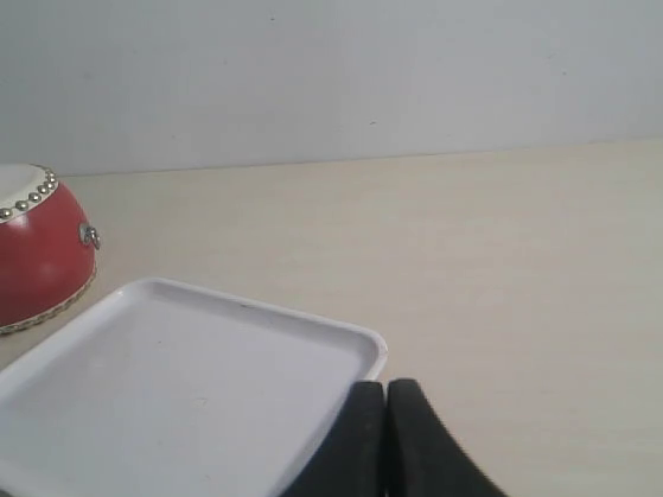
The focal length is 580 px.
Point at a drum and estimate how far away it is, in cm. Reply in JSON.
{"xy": [49, 240], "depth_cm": 46.5}
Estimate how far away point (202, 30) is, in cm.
63.6
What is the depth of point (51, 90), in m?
0.703
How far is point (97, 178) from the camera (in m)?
0.743
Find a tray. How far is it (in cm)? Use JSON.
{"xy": [167, 414], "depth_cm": 37.9}
